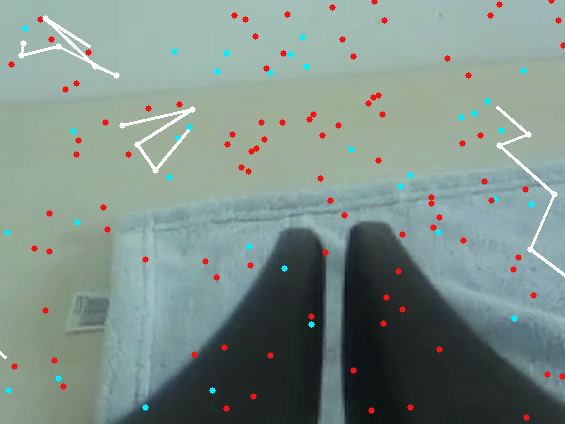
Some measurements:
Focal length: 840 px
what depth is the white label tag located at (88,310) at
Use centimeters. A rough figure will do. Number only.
47

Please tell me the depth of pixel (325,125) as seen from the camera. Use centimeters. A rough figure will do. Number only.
62

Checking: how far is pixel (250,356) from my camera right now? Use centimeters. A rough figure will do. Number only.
8

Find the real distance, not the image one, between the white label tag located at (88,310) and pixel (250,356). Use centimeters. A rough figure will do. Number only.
40

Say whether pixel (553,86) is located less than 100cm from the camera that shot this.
Yes.

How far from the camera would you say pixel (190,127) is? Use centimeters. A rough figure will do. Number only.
64

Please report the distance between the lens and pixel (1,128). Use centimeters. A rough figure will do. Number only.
67

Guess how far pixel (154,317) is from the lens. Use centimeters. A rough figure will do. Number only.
45

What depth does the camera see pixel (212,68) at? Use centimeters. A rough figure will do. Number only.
70

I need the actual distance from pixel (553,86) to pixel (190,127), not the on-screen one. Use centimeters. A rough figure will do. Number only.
28

